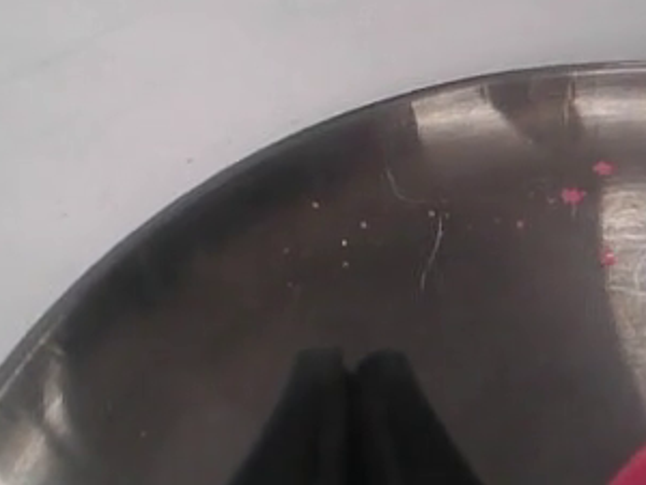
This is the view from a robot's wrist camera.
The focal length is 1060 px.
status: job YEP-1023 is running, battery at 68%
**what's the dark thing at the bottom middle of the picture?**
the gripper's fingers

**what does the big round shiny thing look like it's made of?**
shiny metal

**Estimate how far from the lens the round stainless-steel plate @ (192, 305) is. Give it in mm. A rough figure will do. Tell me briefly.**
Maybe 210 mm.

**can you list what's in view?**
round metal dish, pale surface, black gripper fingers, pink bits, tiny pale specks, something pink at the corner

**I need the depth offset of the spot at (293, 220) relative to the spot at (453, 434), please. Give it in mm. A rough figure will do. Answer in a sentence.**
My estimate is 31 mm.

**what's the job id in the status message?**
YEP-1023

